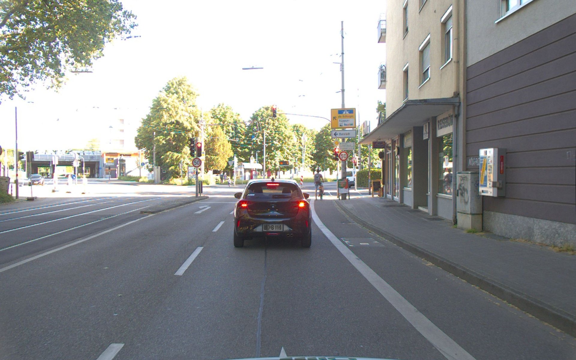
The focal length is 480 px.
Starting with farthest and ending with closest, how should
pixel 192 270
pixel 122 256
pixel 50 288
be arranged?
1. pixel 122 256
2. pixel 192 270
3. pixel 50 288

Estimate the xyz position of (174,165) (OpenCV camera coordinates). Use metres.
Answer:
(-17.47, -1.69, 71.66)

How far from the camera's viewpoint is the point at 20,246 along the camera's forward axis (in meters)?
10.4

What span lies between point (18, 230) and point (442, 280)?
1171 cm

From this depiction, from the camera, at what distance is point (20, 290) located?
21.4 feet

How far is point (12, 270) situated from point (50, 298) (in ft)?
7.38

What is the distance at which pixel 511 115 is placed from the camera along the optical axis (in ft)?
34.4

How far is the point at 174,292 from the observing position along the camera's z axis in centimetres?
647

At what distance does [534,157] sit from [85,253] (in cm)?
905

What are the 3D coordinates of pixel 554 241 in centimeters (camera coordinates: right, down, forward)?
(486, 113, 899)

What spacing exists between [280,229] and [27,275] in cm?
453

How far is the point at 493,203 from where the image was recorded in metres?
11.3

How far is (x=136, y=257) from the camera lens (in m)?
9.10

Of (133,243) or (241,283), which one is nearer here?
(241,283)

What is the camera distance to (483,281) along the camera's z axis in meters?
6.91

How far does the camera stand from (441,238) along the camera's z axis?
1090 cm

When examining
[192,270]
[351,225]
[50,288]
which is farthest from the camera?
[351,225]

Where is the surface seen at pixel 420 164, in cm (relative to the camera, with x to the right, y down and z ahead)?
(514, -49, 1955)

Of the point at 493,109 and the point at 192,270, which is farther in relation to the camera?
the point at 493,109

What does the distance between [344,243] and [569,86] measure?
5.67 meters

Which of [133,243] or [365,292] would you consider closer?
[365,292]

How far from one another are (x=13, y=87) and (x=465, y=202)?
3196 centimetres

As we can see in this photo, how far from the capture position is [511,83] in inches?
413
